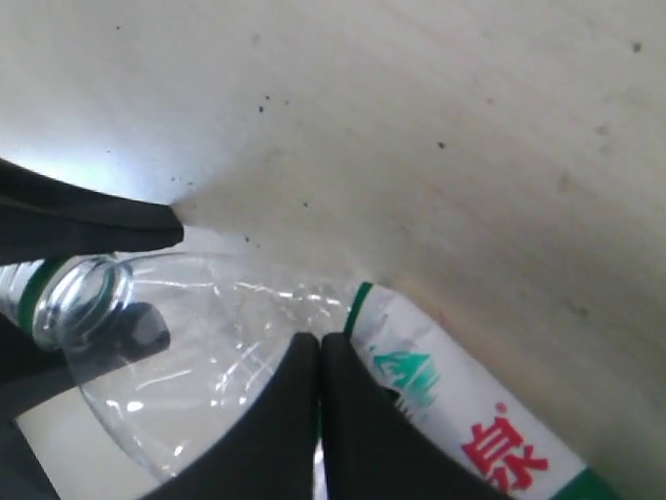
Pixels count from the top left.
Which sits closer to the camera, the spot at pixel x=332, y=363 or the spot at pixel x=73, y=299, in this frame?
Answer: the spot at pixel x=332, y=363
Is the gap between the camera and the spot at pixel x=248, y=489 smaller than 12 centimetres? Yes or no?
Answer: yes
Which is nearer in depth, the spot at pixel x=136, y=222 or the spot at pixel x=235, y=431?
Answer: the spot at pixel x=235, y=431
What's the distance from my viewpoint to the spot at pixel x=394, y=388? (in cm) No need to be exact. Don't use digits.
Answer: ten centimetres
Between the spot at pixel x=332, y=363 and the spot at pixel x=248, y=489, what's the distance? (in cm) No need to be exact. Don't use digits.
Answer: four centimetres
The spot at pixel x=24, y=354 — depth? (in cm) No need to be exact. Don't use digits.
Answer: sixteen centimetres
